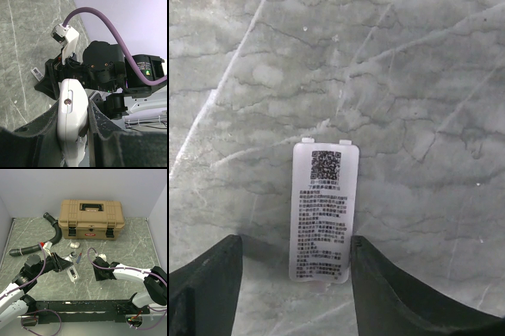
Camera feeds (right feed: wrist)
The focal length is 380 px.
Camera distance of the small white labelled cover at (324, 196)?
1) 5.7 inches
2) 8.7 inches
1) 5.7 inches
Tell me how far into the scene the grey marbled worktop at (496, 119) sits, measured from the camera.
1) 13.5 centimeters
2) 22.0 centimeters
1) 13.5 centimeters
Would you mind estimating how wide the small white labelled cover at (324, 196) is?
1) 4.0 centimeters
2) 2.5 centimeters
2) 2.5 centimeters
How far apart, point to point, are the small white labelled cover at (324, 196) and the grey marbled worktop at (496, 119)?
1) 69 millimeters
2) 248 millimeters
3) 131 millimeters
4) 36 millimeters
1) 69 millimeters
